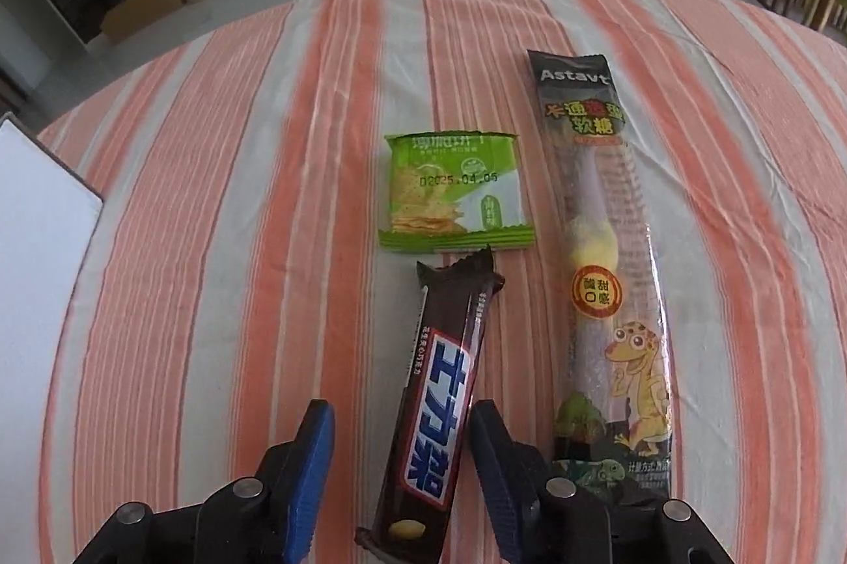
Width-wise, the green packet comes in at 5 cm.
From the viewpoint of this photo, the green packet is 15 cm away.
